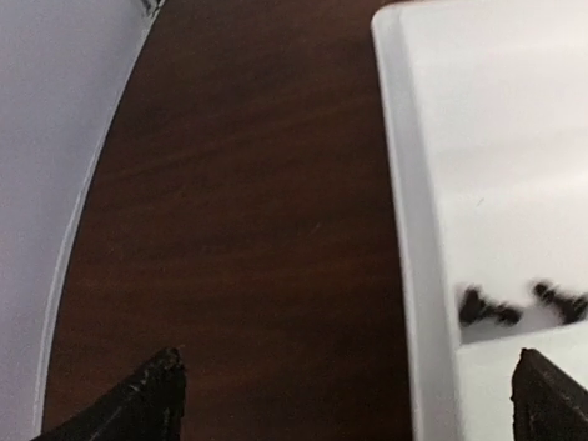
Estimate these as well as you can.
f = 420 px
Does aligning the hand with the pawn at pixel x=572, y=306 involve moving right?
yes
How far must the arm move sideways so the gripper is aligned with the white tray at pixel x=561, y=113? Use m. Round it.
Measured left/right from the fingertips, the white tray at pixel x=561, y=113 sits 0.11 m to the right.
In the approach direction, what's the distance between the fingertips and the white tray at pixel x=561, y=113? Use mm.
Looking down the gripper's axis, the fingertips are behind the white tray at pixel x=561, y=113 by 134 mm.
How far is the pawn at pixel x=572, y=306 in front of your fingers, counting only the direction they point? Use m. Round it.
Moving straight along its axis, the tool tip reaches the level of the pawn at pixel x=572, y=306 after 0.04 m.
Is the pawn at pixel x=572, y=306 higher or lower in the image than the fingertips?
The pawn at pixel x=572, y=306 is higher in the image.
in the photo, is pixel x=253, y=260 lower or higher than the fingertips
Pixel x=253, y=260 is higher in the photo.
